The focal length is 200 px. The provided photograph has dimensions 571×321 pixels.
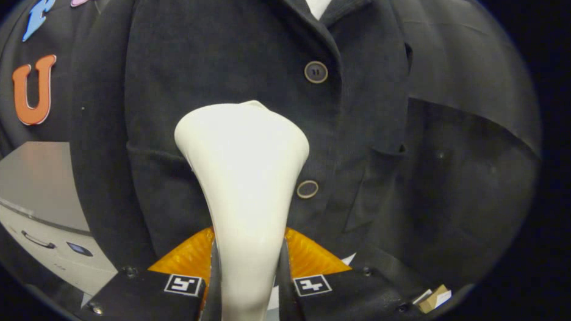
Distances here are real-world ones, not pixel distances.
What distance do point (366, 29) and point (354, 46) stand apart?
0.044m

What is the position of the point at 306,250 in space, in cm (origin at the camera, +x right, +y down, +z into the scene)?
(1.5, 6.1, 10.6)

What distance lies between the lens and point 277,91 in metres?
0.154

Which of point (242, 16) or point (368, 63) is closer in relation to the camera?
point (242, 16)

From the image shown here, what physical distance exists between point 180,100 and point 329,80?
131mm

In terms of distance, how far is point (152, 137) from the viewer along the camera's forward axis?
0.121 metres

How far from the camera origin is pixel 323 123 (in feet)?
0.586

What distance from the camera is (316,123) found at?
0.176 m

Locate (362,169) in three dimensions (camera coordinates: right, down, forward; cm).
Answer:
(9.4, 1.3, 22.6)

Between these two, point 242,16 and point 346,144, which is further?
point 346,144

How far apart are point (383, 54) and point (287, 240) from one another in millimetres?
254

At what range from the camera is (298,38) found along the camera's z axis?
139 mm

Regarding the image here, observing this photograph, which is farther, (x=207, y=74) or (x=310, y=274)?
(x=207, y=74)

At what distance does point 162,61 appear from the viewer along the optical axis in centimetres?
10.6

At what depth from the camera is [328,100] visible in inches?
6.81

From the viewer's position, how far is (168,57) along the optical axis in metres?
0.107

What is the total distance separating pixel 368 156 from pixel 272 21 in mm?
194
